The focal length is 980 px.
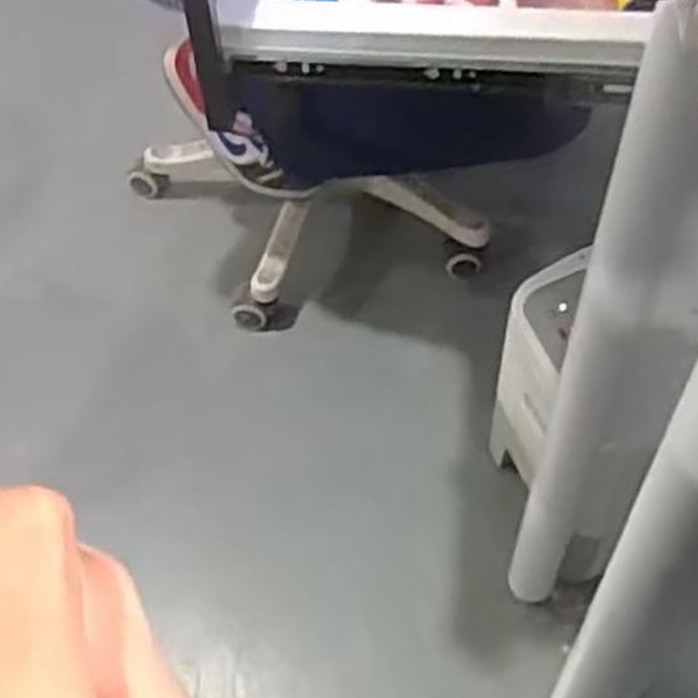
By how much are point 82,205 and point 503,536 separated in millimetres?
845

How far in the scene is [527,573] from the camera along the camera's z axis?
1.043 m

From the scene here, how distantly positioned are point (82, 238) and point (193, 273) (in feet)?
0.766

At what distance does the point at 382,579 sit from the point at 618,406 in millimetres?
491

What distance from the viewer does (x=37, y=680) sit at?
0.154m

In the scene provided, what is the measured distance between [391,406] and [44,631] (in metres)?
1.104

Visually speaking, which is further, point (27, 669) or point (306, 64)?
point (306, 64)

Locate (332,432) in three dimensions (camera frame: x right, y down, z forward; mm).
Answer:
(-21, 105, 1279)

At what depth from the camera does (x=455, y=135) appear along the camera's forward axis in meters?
1.028

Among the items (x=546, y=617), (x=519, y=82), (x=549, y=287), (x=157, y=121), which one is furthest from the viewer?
(x=157, y=121)

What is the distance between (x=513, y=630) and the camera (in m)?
1.095

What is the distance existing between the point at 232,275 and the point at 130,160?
1.002ft

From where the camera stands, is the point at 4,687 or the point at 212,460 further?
the point at 212,460

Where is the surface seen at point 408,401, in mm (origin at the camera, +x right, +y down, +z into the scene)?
(75, 65, 1251)

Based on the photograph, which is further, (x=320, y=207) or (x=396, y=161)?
(x=320, y=207)

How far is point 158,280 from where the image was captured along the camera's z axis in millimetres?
1452

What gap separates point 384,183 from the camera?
4.442 feet

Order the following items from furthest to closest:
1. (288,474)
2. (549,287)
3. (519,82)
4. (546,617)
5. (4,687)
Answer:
1. (288,474)
2. (546,617)
3. (549,287)
4. (519,82)
5. (4,687)

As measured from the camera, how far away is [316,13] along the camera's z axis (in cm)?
60.1

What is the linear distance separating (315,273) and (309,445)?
250 mm

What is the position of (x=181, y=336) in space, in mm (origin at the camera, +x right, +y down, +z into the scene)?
(-230, -20, 1367)

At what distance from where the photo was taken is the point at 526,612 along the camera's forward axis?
1096 mm

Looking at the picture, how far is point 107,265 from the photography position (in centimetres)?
149.1
